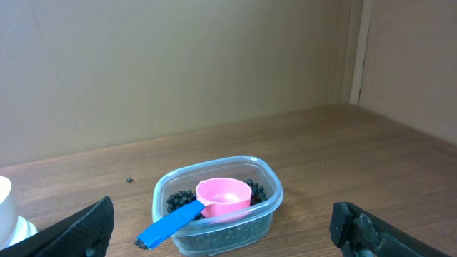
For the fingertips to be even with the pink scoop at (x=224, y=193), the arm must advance 0.186 metres.
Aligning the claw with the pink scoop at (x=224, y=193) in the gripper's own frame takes 0.003 metres to the left and 0.147 metres down.
